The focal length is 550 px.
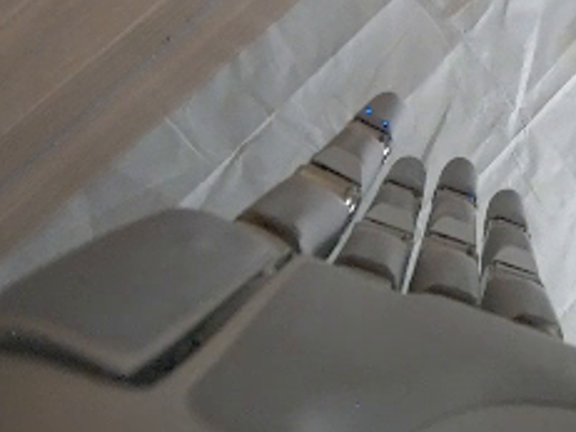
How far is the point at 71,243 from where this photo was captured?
2.616 feet

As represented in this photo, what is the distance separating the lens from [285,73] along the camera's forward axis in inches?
29.55

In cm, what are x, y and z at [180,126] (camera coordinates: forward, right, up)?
(76.8, -12.0, 10.5)

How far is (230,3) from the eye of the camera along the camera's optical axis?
0.530m

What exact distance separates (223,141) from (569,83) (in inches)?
18.90

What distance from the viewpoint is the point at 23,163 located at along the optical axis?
518 millimetres

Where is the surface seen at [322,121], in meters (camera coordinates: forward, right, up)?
(0.755, 0.047, 0.115)

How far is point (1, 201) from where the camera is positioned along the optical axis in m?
0.567

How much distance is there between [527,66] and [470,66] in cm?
8.6

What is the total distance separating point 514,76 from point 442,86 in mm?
107

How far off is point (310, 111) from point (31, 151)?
13.25 inches

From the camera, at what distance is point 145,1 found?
391 millimetres

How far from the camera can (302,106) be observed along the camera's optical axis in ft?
2.475

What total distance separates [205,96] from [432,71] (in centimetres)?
28.8

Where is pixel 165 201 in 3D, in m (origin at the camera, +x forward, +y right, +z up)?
(0.783, -0.136, 0.020)

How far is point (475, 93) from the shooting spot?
0.735m

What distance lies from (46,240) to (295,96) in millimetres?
323

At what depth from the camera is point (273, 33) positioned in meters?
0.744
